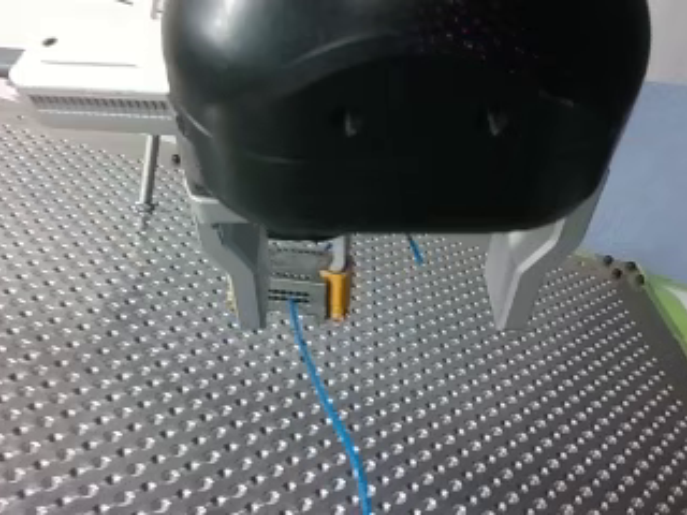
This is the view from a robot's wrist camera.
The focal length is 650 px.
The depth of the point at <432, 471> is 17.1 in.
Measured point to point, the point at <142, 286> and the point at <602, 468> are 14.8 in apart.
The distance from the camera to the point at <554, 370> is 22.7 in.
The estimated distance from the point at <649, 325> to the point at <554, 370> is 7.3 in.
